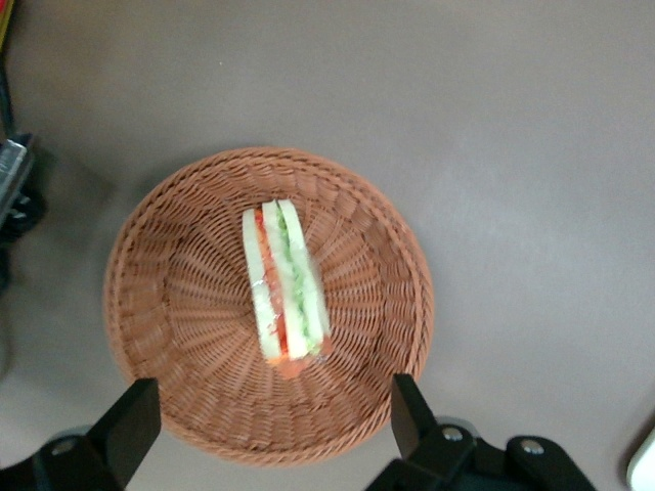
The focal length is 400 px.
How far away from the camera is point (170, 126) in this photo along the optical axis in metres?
0.383

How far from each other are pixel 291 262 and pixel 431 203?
0.159 metres

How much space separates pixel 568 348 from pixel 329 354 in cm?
24.8

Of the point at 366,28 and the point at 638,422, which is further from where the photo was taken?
the point at 638,422

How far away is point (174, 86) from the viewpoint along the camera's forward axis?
1.240ft

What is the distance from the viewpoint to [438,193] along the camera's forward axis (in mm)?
387

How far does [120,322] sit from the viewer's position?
36.0 centimetres

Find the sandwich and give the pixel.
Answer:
(285, 293)

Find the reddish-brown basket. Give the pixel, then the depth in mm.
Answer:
(184, 308), 394 mm

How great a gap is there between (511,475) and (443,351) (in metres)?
0.327

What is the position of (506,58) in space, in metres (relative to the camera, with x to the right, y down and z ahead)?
(0.164, -0.179, 0.367)

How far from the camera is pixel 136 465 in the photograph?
0.407 ft

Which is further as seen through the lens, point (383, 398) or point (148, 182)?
point (148, 182)

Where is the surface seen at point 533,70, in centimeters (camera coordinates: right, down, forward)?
(19.0, -16.9, 36.8)

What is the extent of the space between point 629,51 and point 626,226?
162 mm

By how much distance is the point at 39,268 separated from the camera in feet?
1.339

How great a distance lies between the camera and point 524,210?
0.388 metres

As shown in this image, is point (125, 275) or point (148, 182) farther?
point (148, 182)

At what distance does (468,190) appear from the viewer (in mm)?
386
